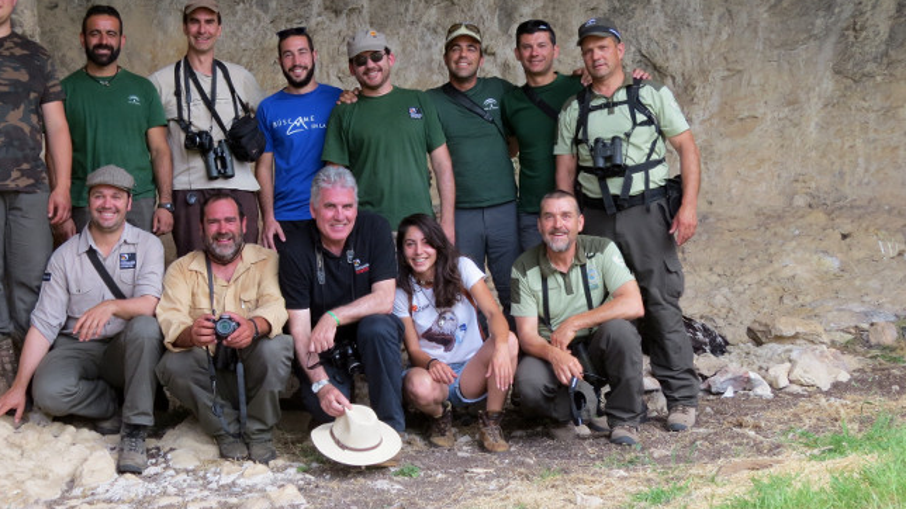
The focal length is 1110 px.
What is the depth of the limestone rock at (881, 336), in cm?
745.7
